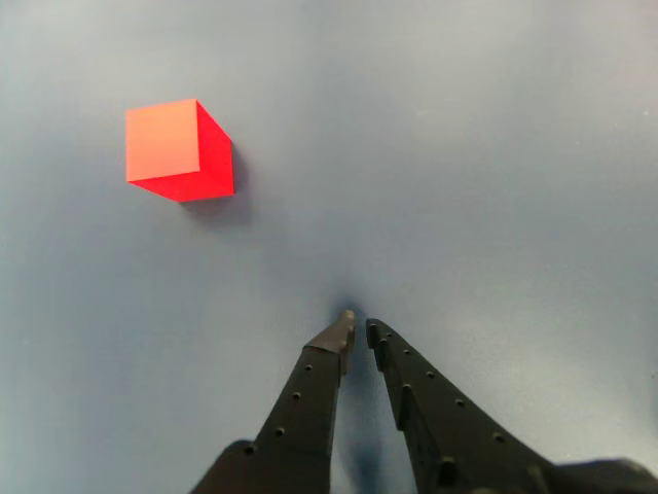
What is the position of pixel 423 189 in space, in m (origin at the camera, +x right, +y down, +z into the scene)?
(0.056, -0.031, 0.139)

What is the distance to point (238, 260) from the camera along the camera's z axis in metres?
0.143

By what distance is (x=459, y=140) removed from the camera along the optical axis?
140 millimetres

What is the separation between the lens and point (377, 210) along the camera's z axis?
0.458 feet

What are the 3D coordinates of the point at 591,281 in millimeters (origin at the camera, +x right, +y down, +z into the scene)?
(139, 18, 128)

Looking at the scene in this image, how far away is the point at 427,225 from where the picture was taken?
13.7 centimetres

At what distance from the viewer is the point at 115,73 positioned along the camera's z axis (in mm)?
160

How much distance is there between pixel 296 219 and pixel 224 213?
0.139ft

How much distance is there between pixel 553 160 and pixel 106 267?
0.850 feet

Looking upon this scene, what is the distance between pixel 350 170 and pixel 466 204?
6.5 cm

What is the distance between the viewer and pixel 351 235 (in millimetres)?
140

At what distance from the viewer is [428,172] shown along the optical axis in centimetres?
13.9

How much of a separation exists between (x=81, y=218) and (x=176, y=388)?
0.383ft

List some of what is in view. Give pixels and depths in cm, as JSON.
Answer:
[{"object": "red cube", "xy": [177, 148], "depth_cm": 11.7}]

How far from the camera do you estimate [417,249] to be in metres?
0.136
